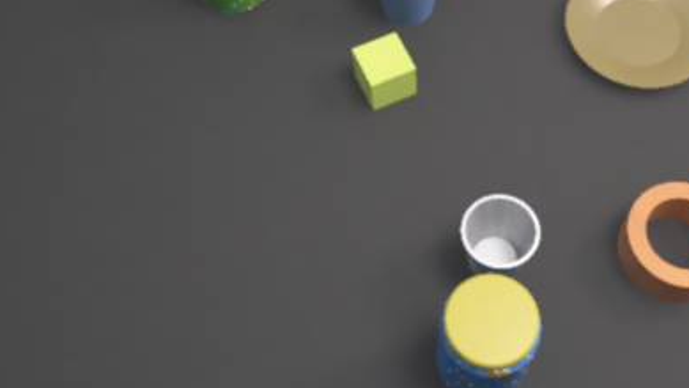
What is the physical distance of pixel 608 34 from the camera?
3.054 feet

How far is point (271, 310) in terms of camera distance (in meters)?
0.834

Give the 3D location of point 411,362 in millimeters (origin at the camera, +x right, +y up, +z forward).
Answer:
(67, -162, 799)

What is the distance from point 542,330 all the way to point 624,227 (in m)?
0.132

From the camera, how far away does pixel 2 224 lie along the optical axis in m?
0.900

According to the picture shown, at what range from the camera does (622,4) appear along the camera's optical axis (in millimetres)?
947

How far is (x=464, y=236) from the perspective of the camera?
76.3 centimetres

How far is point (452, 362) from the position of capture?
688mm

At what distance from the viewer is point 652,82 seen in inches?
34.91

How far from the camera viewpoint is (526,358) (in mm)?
671

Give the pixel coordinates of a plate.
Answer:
(642,25)

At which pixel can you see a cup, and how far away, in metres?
[500,234], 0.832 metres

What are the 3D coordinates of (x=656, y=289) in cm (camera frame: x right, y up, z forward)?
(30.7, -9.4, 78.5)
